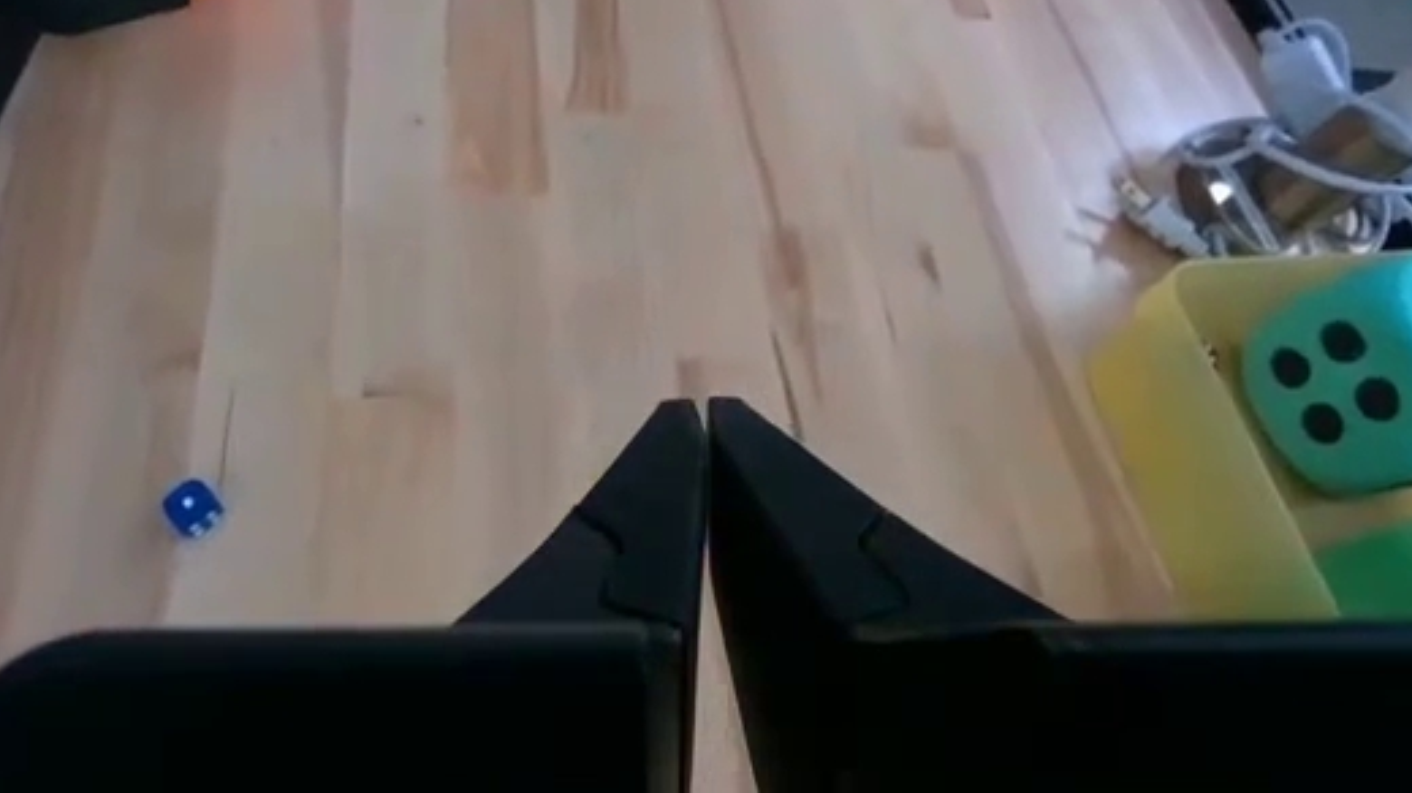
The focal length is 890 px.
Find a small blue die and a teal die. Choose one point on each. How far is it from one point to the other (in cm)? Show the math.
Small blue die: pixel (191, 503), depth ~ 28.3 cm
Teal die: pixel (1380, 357), depth ~ 34.2 cm
Offset in the image plane ~ 43.6 cm
Depth offset = 34.2 - 28.3 = 5.9 cm
Straight-line distance = sqrt(offset in the image plane**2 + depth offset**2) = sqrt(43.6**2 + 5.9**2) = 44.0 cm
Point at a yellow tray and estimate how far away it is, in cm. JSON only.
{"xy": [1234, 517], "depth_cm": 31.6}
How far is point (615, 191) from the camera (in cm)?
39.3
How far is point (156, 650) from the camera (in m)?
0.04
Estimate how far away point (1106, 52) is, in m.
0.51
